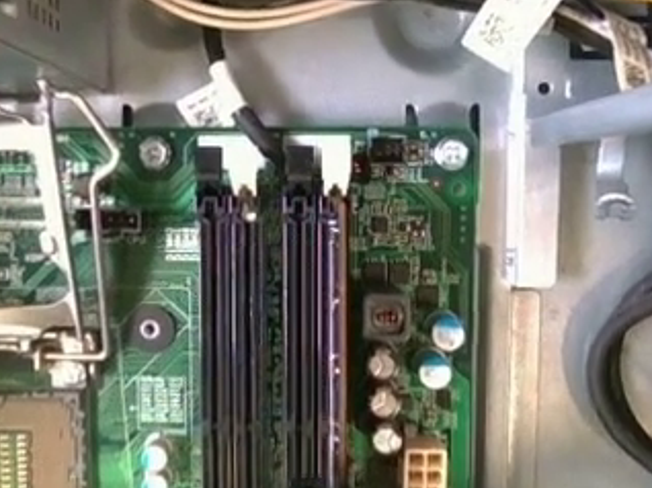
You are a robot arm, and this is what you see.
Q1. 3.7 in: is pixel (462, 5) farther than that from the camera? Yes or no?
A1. Yes.

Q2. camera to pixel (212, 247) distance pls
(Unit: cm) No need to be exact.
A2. 19

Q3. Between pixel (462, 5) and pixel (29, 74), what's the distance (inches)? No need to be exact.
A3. 4

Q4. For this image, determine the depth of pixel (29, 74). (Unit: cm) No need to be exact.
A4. 16

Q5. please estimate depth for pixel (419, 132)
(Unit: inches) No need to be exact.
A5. 8

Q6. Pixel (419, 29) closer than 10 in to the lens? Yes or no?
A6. Yes.

